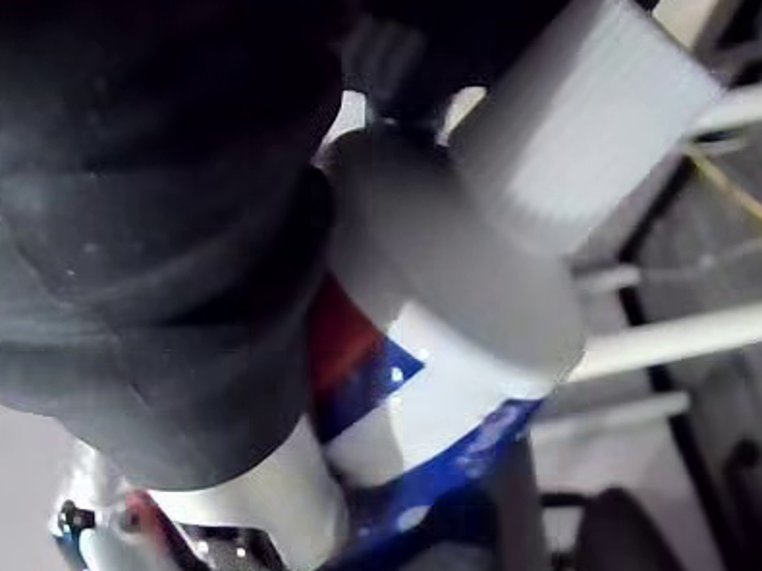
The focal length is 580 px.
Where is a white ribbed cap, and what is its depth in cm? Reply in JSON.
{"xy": [606, 93], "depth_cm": 7.7}
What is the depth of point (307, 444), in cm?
9.1
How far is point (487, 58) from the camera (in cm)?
13.6
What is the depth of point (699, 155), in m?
1.210
